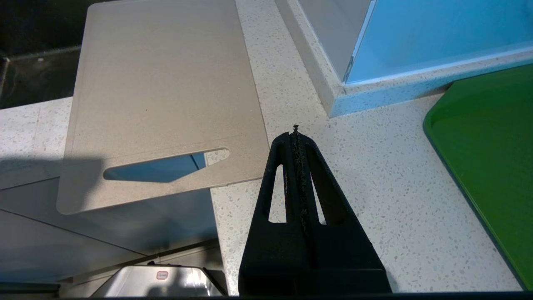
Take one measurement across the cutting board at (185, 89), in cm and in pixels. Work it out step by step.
Real span ≈ 25.2 cm
Edge pixels: (71, 111), (252, 77)
Span in the image = √((252 − 71)² + (111 − 77)²) = 184 px
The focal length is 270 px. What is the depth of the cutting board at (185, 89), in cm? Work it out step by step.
Distance = focal length × real span ÷ span in the image = 270 × 25.2 ÷ 184 = 37.0 cm
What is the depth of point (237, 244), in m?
0.286
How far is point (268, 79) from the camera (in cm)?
39.3
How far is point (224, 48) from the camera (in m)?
0.417
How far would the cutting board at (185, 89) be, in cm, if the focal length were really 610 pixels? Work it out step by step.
Distance = focal length × real span ÷ span in the image = 610 × 25.2 ÷ 184 = 83.5 cm
